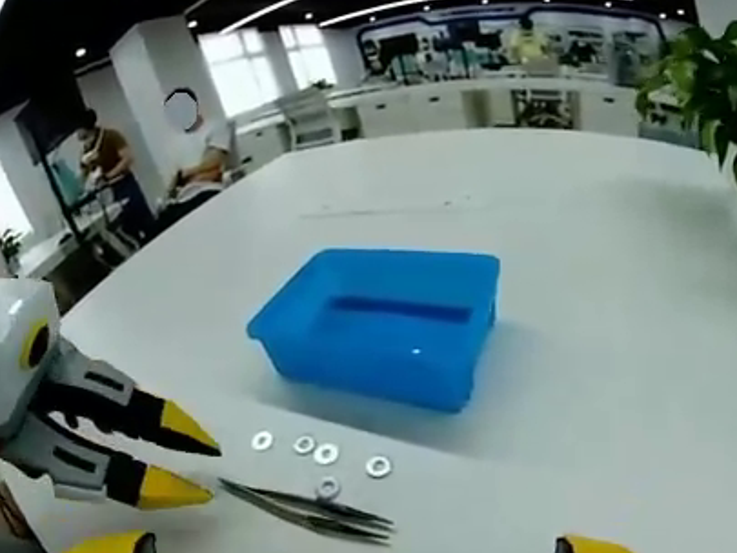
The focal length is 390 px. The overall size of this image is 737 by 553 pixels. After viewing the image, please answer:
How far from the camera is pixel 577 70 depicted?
3489 millimetres

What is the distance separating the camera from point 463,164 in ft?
2.277

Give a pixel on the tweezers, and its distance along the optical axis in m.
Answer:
(310,506), 0.197 m

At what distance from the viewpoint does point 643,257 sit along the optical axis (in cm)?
34.0

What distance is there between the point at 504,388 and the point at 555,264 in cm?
17.3

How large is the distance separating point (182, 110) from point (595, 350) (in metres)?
2.382

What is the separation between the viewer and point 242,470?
22.9 cm

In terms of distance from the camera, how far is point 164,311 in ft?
1.531

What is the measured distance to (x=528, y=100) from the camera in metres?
3.896

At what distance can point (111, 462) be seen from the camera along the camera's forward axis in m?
0.157

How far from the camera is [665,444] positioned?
0.171 meters

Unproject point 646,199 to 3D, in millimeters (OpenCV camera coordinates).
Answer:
(408, -137, 457)

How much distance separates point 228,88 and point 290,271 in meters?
5.041

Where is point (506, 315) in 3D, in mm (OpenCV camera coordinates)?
(116, 30, 308)

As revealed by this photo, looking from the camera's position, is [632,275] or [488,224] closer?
[632,275]

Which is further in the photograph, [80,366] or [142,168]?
[142,168]

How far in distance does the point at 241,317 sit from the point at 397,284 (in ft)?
0.585

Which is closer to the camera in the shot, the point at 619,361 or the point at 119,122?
the point at 619,361
